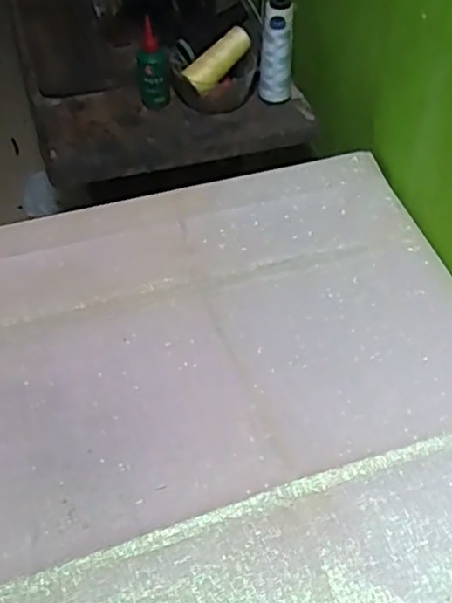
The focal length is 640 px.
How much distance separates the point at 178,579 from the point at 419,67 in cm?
63.7

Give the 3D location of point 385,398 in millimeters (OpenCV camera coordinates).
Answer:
(166, 101, 649)

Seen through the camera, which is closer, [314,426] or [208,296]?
[314,426]

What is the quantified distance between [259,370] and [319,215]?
0.831 ft

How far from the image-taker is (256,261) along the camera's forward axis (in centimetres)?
78.3

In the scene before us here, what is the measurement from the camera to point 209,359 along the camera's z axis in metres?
0.689

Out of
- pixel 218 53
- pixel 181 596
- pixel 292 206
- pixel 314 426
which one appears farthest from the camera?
pixel 218 53

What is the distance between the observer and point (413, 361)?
0.682 m

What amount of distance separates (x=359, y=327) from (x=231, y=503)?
0.252 m

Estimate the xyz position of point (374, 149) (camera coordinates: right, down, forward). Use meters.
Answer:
(0.211, -0.213, 0.918)

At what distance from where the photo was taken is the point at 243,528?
1.862ft

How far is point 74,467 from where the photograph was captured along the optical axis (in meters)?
0.615

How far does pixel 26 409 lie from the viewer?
2.163ft

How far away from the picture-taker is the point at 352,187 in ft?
2.793

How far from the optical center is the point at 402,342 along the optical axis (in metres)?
0.701

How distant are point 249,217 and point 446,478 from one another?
15.78 inches

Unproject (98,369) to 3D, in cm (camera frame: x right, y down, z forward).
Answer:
(-13.5, 7.3, 68.4)

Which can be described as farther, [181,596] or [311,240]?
[311,240]

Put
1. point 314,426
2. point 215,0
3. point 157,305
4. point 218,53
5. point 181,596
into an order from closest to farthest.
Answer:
point 181,596 < point 314,426 < point 157,305 < point 218,53 < point 215,0

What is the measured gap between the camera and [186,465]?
2.001 ft

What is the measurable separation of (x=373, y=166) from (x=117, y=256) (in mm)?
363

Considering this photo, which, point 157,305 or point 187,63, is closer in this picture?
point 157,305

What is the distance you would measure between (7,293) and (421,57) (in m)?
0.557
